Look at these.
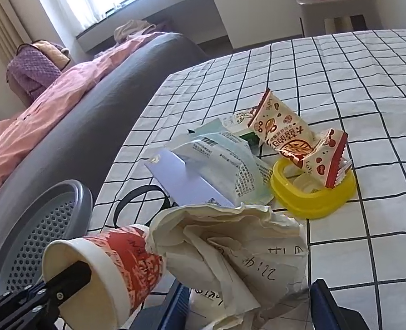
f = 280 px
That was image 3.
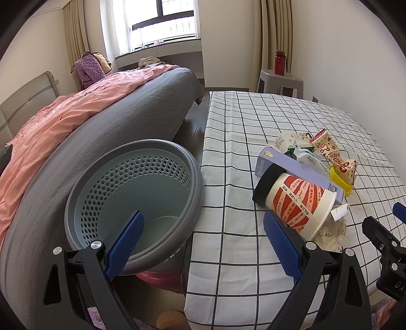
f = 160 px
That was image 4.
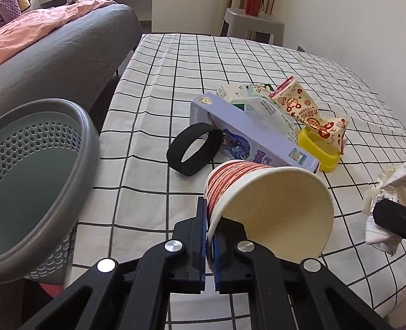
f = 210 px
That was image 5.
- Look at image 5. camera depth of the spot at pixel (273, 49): 53.8 centimeters
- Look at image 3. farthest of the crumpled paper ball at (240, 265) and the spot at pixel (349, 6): the spot at pixel (349, 6)
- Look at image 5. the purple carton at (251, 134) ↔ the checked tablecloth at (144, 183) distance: 11.2 centimeters
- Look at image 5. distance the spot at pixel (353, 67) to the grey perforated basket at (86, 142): 98.5 centimeters
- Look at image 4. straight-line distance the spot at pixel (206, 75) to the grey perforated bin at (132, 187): 190.8 centimeters
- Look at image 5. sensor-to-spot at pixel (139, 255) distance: 15.4 centimeters
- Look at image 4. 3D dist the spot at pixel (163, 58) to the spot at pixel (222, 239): 260.3 centimeters
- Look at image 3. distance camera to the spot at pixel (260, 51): 56.9 centimeters
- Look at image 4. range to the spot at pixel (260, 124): 37.0 centimeters
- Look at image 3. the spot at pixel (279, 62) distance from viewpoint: 48.6 centimeters
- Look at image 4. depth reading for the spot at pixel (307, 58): 89.6 centimeters
